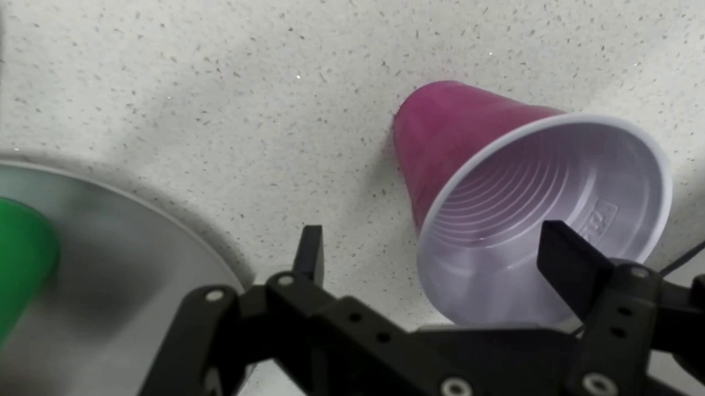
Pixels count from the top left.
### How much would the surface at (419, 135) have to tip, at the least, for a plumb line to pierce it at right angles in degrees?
81°

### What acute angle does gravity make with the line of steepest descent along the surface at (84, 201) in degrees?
78°

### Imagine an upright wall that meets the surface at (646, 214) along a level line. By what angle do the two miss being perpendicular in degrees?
73°

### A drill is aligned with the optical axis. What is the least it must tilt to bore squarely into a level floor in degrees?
30°

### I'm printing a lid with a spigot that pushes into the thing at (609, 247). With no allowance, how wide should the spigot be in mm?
86 mm

